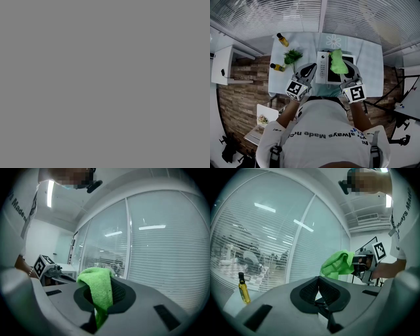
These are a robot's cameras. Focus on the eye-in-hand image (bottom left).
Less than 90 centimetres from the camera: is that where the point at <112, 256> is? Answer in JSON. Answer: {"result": true}
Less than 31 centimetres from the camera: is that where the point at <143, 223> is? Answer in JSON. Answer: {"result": false}
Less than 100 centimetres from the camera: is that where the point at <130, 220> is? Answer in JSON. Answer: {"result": true}
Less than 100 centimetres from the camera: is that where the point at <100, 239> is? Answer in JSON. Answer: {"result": true}
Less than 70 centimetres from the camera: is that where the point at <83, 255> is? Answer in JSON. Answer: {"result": false}
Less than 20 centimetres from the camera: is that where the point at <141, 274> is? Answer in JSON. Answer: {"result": false}
